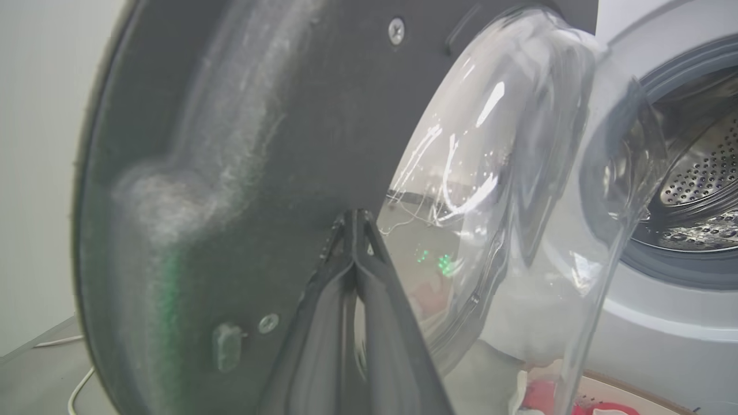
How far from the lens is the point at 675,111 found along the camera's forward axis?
329 millimetres

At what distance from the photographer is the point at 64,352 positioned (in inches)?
24.73

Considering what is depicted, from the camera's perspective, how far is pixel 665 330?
1.344ft

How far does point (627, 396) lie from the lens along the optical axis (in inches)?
16.37

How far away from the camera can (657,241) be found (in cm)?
41.4

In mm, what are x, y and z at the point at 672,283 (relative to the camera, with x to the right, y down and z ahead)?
(460, 126, 396)

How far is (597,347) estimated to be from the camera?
475mm

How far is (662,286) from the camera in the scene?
40.4cm

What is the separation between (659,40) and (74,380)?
1.188 metres

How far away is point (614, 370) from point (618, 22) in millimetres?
561

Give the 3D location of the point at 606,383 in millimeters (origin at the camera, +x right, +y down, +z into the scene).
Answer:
(386, 295, 427)

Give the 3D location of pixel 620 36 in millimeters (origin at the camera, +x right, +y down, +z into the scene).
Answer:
(304, -196, 318)

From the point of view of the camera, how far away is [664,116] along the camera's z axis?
1.105ft

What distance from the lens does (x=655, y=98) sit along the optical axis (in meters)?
0.334
